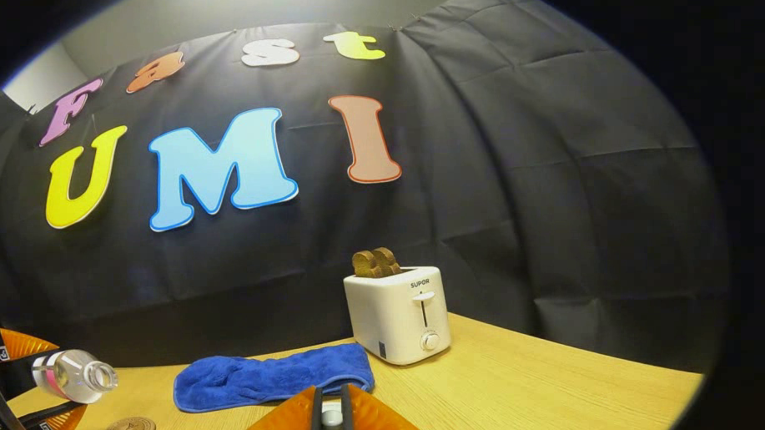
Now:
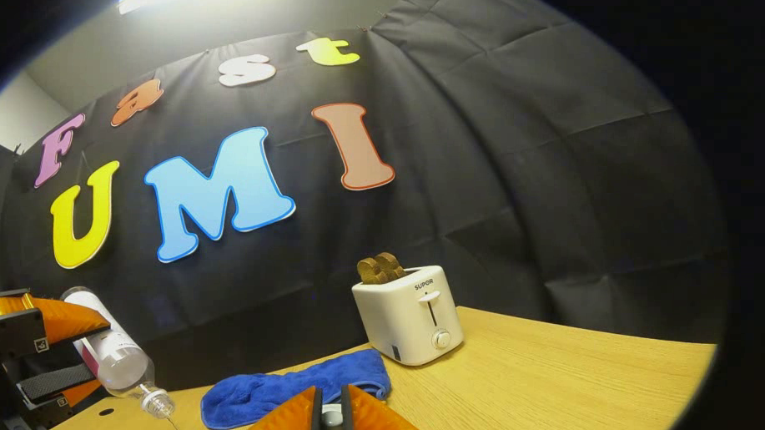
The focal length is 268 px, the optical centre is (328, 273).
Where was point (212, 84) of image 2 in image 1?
[233, 62]
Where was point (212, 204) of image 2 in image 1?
[213, 178]
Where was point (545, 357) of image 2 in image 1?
[531, 369]
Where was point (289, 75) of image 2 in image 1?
[312, 63]
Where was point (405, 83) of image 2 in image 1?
[426, 85]
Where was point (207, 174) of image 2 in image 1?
[213, 148]
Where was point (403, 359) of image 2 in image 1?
[388, 357]
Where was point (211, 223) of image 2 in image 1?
[210, 197]
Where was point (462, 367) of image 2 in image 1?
[448, 371]
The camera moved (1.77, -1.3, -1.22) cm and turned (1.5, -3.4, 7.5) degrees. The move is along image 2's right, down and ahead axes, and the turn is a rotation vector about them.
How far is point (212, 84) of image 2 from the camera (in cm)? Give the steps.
In image 1: (233, 62)
Lens distortion: too large to triangulate
Depth ≈ 70.4 cm
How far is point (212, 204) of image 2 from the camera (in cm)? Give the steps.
In image 1: (213, 178)
Lens distortion: too large to triangulate
Depth ≈ 63.3 cm
